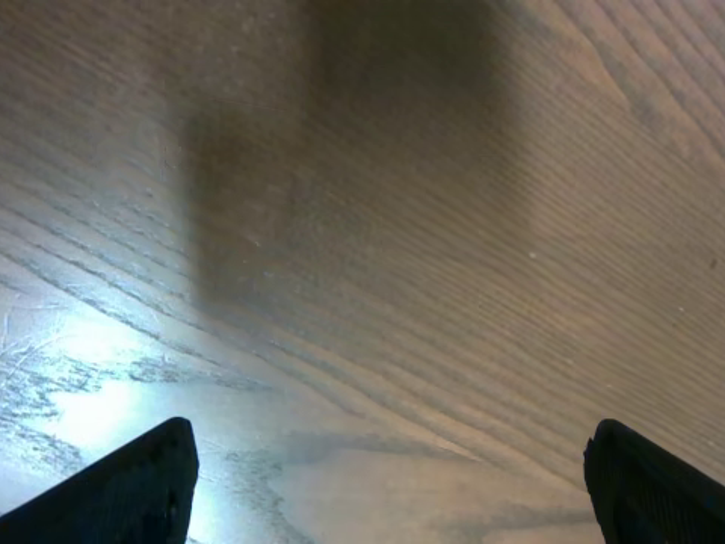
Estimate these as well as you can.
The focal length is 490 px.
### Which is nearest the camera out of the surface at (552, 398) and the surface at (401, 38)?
The surface at (401, 38).

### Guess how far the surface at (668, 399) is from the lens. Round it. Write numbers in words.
Twenty-six centimetres.

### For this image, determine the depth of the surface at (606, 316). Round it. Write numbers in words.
Twenty-four centimetres.

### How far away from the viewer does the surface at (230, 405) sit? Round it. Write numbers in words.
Twenty centimetres.

